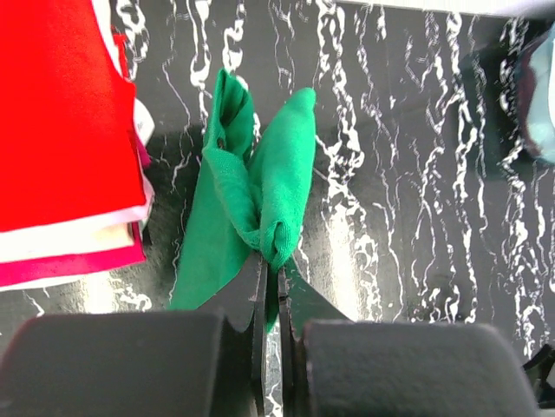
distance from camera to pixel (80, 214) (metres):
0.234
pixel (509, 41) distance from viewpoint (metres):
0.543
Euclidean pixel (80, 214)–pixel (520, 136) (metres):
0.642
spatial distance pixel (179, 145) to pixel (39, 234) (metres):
0.166
